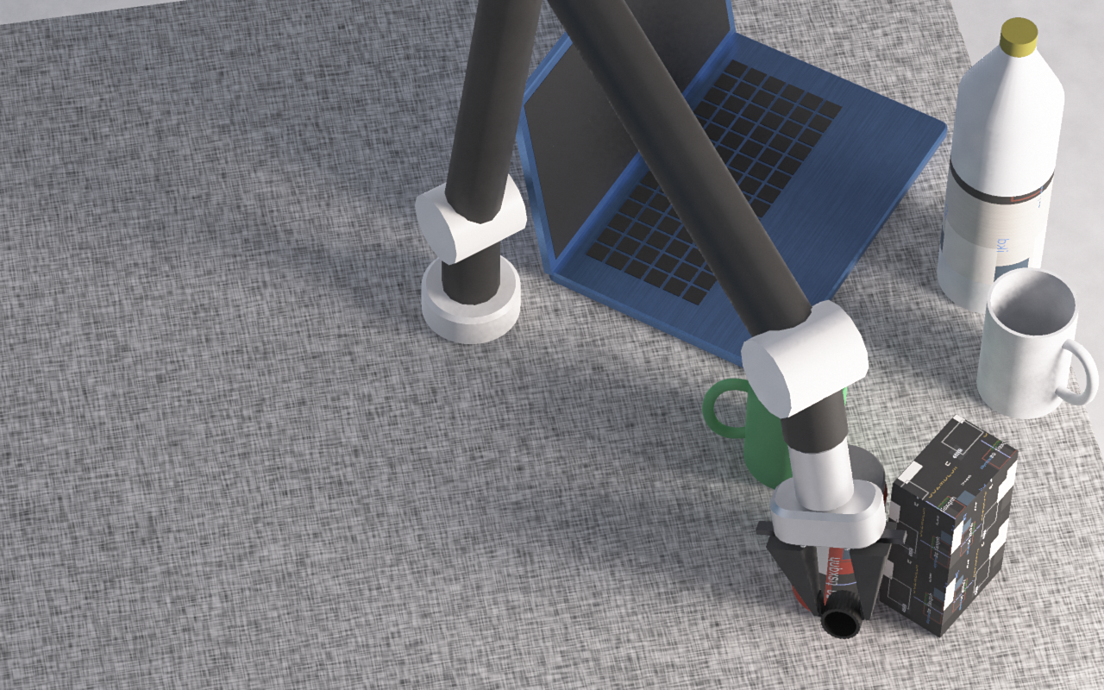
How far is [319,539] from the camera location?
12.878ft

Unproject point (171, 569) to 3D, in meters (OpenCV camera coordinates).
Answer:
(-0.312, 0.184, 3.904)

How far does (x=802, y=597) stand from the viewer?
3665mm

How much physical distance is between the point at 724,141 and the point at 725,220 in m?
0.671

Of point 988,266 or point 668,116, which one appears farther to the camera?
point 988,266

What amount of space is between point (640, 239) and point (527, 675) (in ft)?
1.510

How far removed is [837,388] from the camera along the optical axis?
3.519m

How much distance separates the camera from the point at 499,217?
3.959 metres

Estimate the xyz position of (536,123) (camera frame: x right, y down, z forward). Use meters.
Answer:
(-0.013, -0.185, 3.986)

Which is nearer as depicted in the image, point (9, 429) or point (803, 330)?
point (803, 330)

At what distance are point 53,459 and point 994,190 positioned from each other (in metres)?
0.816

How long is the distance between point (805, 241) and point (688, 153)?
598 mm

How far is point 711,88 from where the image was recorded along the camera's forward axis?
4.225 meters

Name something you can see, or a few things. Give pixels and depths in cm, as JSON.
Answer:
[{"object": "cap", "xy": [842, 615], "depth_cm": 368.9}, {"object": "bottle", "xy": [1000, 167], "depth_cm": 393.5}]

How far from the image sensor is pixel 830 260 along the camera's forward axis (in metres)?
4.103

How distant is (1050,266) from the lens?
5.105m

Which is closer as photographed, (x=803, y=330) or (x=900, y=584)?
(x=803, y=330)

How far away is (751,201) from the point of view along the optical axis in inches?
163.17
